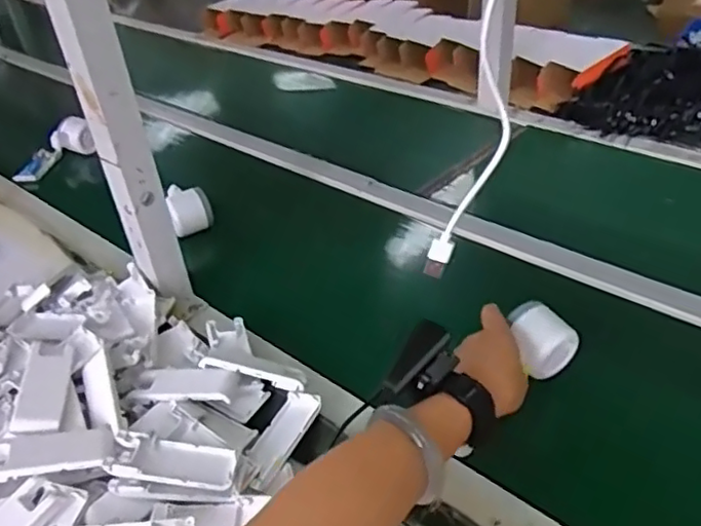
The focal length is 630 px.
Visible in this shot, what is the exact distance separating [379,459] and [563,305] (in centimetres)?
47.5

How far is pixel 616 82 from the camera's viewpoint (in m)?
1.13

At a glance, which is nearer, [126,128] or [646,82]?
[126,128]

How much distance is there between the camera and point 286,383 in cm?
60.3

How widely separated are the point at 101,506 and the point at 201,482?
0.257 feet

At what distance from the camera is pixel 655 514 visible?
2.424 ft

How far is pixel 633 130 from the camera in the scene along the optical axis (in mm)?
1023

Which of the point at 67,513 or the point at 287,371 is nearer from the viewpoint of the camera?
the point at 67,513

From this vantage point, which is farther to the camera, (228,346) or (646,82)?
(646,82)

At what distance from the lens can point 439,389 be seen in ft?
1.54

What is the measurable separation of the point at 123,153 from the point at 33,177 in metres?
0.52

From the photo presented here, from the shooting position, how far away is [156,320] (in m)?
0.67

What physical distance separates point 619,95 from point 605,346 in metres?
0.52

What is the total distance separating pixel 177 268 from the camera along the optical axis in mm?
730

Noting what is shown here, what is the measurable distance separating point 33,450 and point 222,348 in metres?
0.20

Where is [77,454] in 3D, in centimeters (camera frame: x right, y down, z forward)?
(-22.7, 15.9, 52.1)

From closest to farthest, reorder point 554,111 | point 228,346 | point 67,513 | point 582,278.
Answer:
point 67,513 → point 228,346 → point 582,278 → point 554,111

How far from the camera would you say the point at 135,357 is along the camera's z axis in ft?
2.01

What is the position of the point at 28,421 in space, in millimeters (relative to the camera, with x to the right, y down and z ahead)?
(-275, 135, 534)

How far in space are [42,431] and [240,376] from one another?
0.575ft

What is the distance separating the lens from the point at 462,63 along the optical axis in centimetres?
124.5

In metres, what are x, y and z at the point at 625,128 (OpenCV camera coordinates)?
(0.441, -0.215, 1.031)

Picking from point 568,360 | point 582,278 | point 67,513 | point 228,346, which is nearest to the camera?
point 67,513
